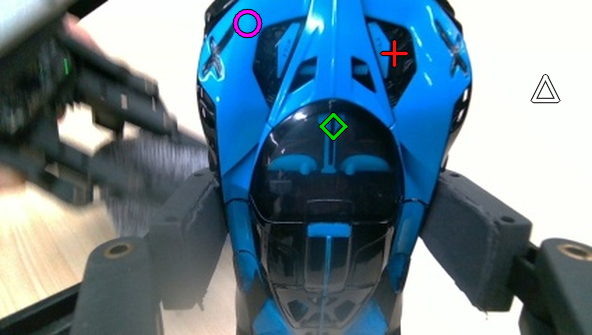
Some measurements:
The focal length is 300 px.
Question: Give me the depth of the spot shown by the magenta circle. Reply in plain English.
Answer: The distance from the camera to the spot shown by the magenta circle comes out to 6.5 centimetres.

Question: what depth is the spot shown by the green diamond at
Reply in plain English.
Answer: From the look of it, the spot shown by the green diamond is 6.9 centimetres from the camera.

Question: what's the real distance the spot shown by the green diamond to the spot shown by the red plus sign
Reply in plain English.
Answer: The spot shown by the red plus sign lies at a distance from the spot shown by the green diamond of about 2.0 centimetres.

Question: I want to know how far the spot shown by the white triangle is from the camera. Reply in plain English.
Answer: From the viewpoint of this photo, the spot shown by the white triangle is 22.9 centimetres away.

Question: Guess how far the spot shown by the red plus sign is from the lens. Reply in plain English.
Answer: The range from the camera to the spot shown by the red plus sign is 6.5 centimetres.

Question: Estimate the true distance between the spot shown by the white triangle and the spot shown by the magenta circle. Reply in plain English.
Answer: The direct distance between the spot shown by the white triangle and the spot shown by the magenta circle works out to 26.0 centimetres.

